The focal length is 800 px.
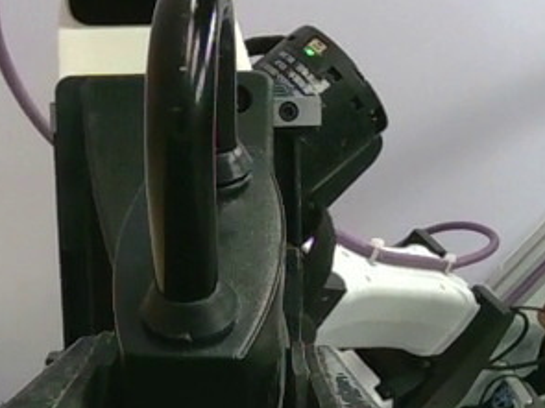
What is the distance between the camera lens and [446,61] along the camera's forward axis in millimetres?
754

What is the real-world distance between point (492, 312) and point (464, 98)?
0.299 meters

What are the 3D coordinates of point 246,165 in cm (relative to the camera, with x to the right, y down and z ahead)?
(-0.4, -0.6, 12.7)

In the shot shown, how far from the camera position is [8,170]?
2.360 feet

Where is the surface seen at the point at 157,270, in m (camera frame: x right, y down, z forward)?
(-0.016, 0.009, 0.108)

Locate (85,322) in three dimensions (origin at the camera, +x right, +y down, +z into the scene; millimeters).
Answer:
(-57, 36, 238)

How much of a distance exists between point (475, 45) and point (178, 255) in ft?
2.286

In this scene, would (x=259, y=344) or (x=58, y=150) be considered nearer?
(x=259, y=344)

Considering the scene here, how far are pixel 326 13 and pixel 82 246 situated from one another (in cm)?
53.6

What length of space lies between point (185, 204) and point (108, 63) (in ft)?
0.473

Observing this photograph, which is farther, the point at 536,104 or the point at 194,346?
the point at 536,104

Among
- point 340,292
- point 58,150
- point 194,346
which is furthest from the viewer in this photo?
point 340,292

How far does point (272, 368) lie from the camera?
0.379ft

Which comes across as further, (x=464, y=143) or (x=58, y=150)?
(x=464, y=143)

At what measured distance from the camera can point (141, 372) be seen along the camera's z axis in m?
0.108

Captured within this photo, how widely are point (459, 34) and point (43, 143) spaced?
39.6 centimetres

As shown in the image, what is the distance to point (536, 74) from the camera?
2.531 feet

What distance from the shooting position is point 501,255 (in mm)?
820

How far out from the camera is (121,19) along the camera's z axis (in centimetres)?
24.1

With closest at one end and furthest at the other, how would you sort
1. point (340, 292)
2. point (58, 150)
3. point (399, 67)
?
point (58, 150), point (340, 292), point (399, 67)

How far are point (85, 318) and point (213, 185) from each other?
14.6cm

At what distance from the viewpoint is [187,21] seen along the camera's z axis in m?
0.099

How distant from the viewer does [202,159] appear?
102 mm
